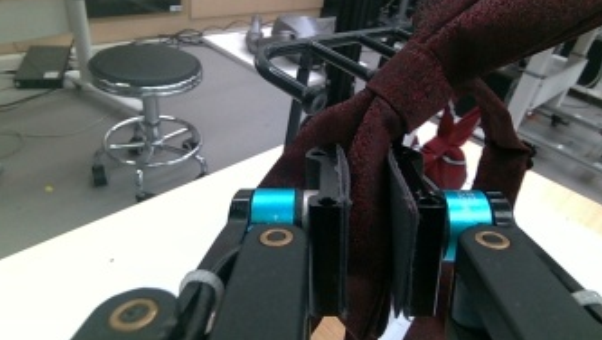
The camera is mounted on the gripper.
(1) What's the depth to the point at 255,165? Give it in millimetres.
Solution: ~479 mm
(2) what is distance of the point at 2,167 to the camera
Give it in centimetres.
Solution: ~137 cm
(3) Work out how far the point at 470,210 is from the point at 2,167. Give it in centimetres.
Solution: ~166 cm
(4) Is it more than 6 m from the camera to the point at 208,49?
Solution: nope
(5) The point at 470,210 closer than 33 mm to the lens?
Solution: nope
